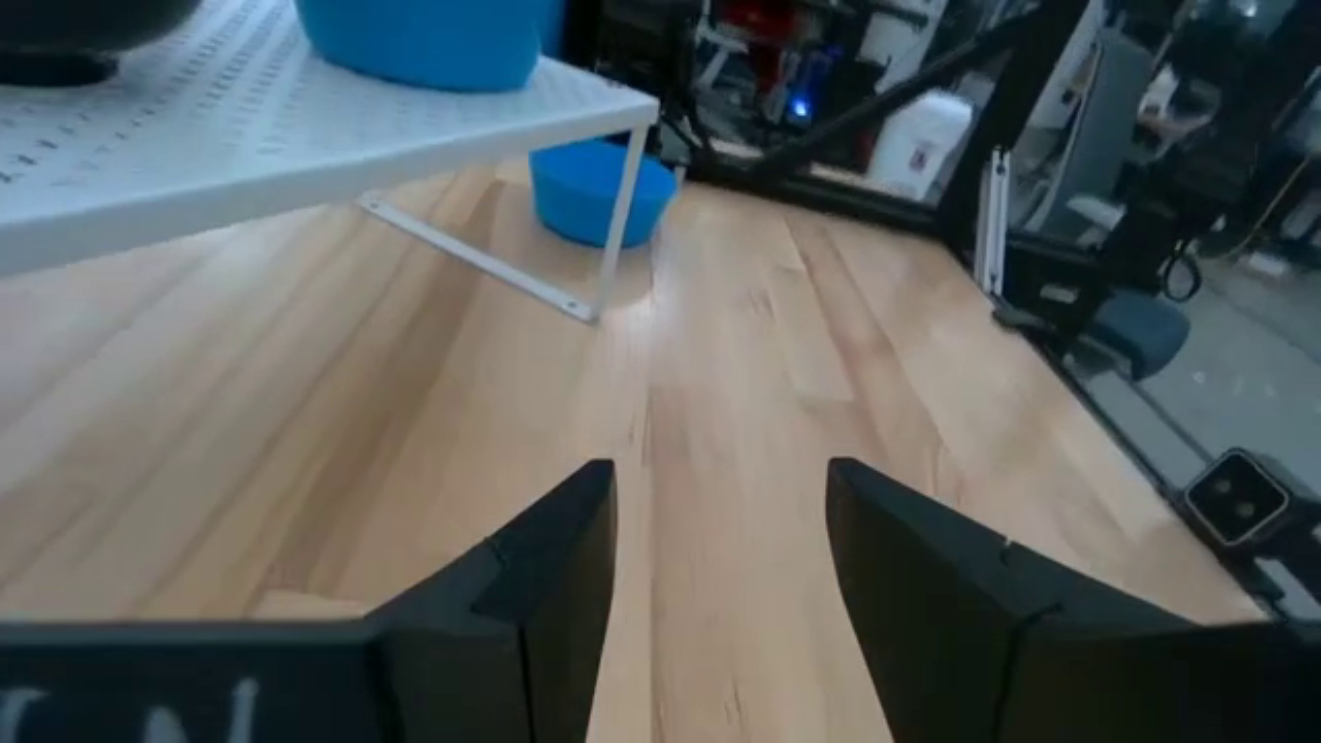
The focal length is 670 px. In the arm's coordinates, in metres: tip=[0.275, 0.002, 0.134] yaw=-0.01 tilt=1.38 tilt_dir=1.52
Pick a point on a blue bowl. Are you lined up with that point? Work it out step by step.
Blue bowl: at (450, 44)
Going straight down, the gripper lands: below the image
Gap right in the image ≈ -0.107 m
Gap up in the image ≈ 0.219 m
Image right, in the arm's axes = (cos(yaw), sin(yaw)) = (cos(-0.01), sin(-0.01)) = (1.000, -0.010)
Image up, in the arm's axes = (-sin(yaw), cos(yaw)) = (0.010, 1.000)
Move = gap right · image right + gap up · image up = -0.107 · (1.000, -0.010) + 0.219 · (0.010, 1.000) = (-0.105, 0.220) m
Goal = tip + move = (0.275, 0.002) + (-0.105, 0.220) = (0.170, 0.222) m
Distance to move = √((-0.105)² + 0.220²) = 0.244 m
Lined up (within 0.02 m)? 0.244 ≥ 0.02, so no
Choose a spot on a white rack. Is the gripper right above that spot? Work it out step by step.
White rack: at (236, 133)
Going straight down, the gripper lands: below the image
Gap right in the image ≈ -0.140 m
Gap up in the image ≈ 0.118 m
Image right, in the arm's axes = (cos(yaw), sin(yaw)) = (cos(-0.01), sin(-0.01)) = (1.000, -0.010)
Image up, in the arm's axes = (-sin(yaw), cos(yaw)) = (0.010, 1.000)
Move = gap right · image right + gap up · image up = -0.140 · (1.000, -0.010) + 0.118 · (0.010, 1.000) = (-0.139, 0.119) m
Goal = tip + move = (0.275, 0.002) + (-0.139, 0.119) = (0.136, 0.121) m
Distance to move = √((-0.139)² + 0.119²) = 0.183 m
Lined up (within 0.02 m)? 0.183 ≥ 0.02, so no
